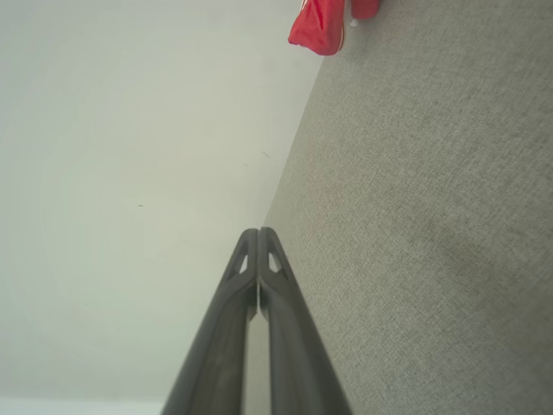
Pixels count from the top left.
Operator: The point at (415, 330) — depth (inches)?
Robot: Looks like 6.1 inches.
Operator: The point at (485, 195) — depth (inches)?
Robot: Looks like 5.5 inches.
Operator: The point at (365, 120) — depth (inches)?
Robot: Looks like 11.0 inches.
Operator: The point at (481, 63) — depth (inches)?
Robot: Looks like 6.3 inches.
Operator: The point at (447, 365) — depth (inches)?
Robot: Looks like 5.2 inches.
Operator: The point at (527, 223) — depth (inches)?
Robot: Looks like 4.7 inches.
